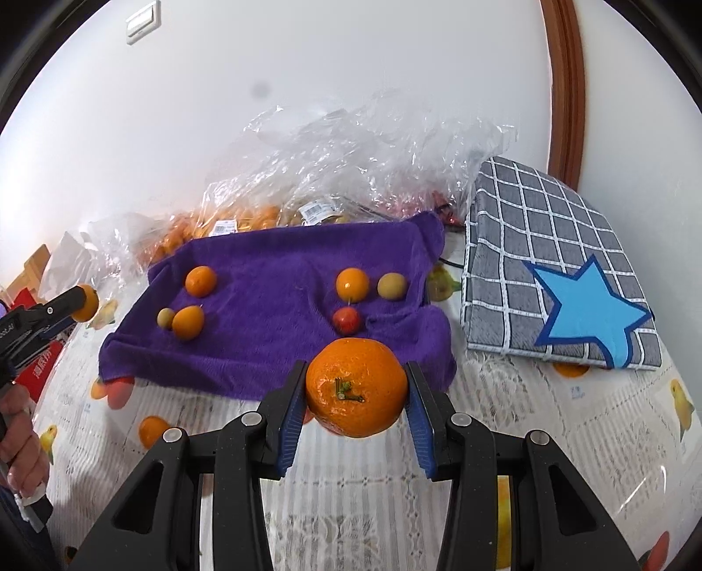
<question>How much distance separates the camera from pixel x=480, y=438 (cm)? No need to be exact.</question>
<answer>7</answer>
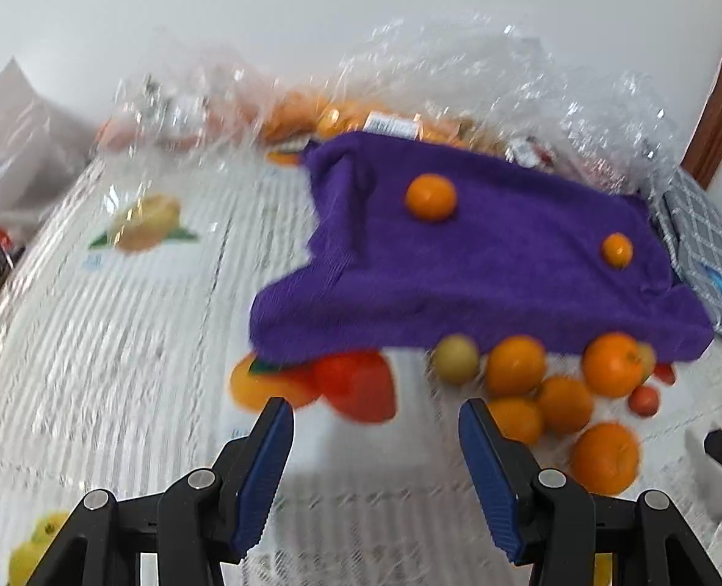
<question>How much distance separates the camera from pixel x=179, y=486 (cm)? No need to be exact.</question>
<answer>7</answer>
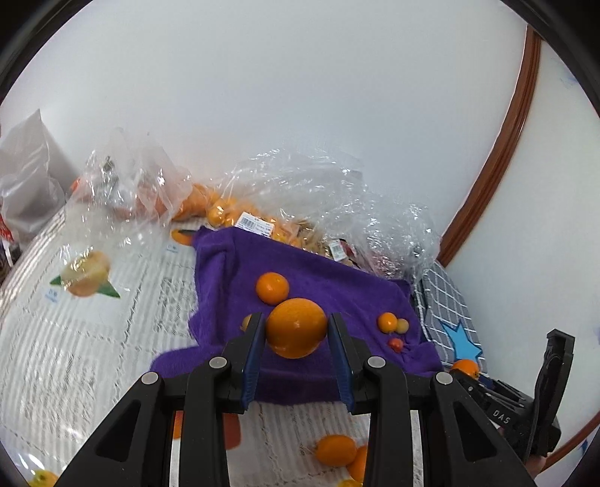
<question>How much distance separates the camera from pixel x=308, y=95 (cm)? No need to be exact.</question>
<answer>35</answer>
